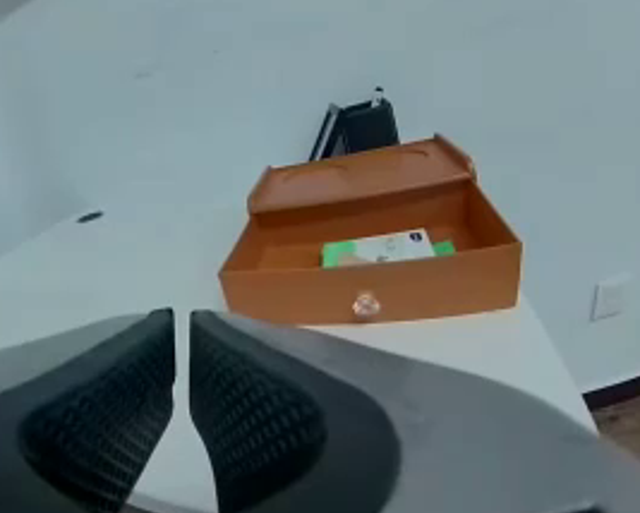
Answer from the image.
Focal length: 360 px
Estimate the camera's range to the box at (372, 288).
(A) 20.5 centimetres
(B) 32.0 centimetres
(B) 32.0 centimetres
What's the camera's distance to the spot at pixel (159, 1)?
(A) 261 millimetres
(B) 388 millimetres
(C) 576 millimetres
(C) 576 millimetres
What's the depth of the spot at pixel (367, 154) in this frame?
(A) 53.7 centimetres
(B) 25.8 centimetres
(A) 53.7 centimetres
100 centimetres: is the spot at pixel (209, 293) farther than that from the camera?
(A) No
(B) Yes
(A) No
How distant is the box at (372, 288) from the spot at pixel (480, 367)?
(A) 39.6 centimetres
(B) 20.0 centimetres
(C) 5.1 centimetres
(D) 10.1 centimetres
(D) 10.1 centimetres
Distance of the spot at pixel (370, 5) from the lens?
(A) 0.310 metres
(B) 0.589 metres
(B) 0.589 metres
